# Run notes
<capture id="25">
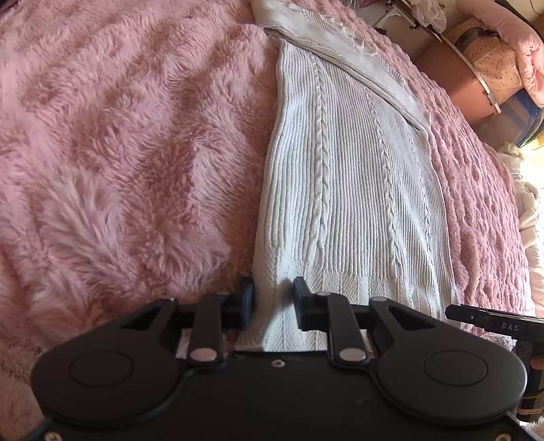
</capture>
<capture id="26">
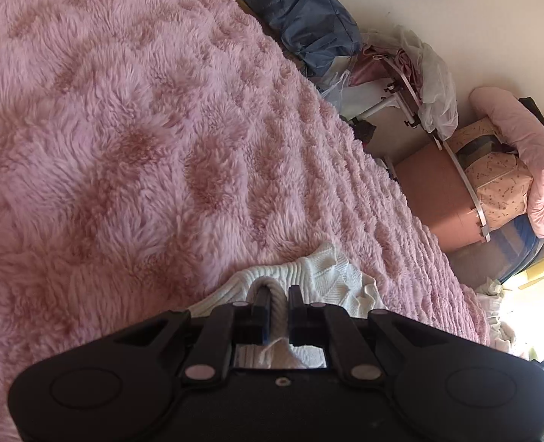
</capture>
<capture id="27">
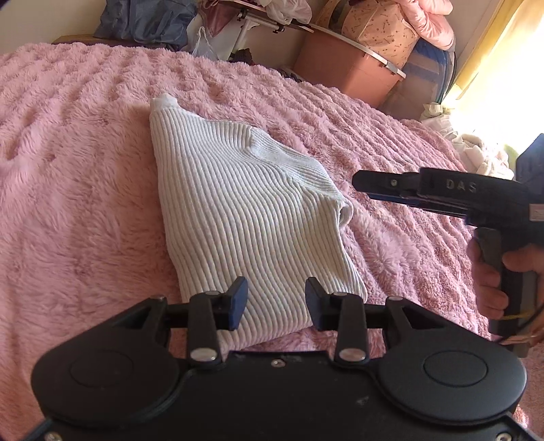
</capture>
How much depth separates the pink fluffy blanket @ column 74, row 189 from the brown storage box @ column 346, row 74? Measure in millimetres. 953 millimetres
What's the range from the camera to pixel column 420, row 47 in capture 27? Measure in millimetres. 1083 millimetres
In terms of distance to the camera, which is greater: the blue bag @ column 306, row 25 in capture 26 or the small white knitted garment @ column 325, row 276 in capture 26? the blue bag
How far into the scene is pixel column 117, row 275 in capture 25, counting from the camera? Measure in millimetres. 108 millimetres
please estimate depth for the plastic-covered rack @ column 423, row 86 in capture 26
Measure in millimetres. 941 millimetres
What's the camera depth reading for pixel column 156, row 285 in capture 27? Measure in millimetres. 181 millimetres
